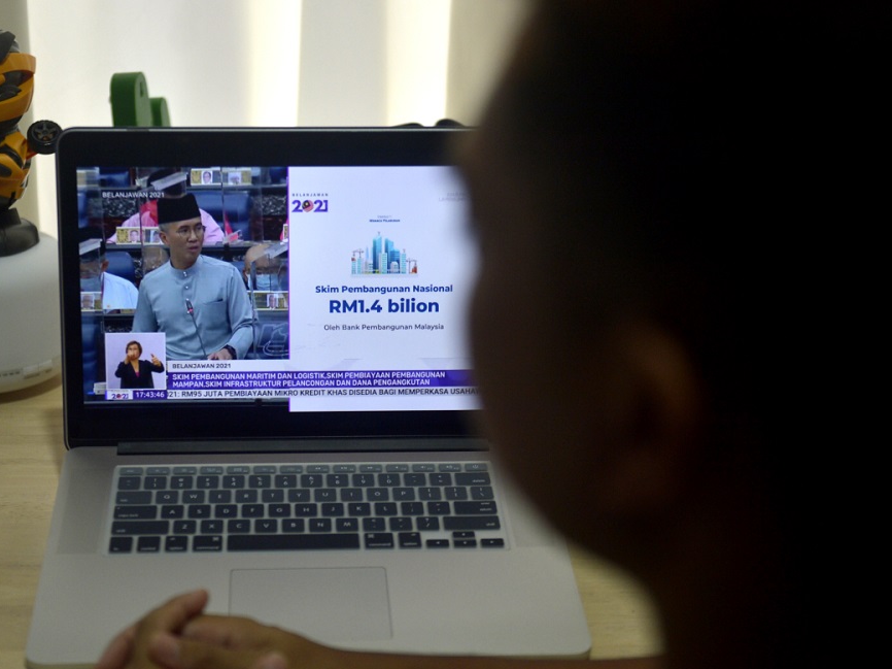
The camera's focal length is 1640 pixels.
bigger (the laptop keyboard or the keyboard key seen at (292, 542)) = laptop keyboard
the laptop screen width (cm) = 30.1
the laptop seen at (281, 404) width (cm) = 38.1
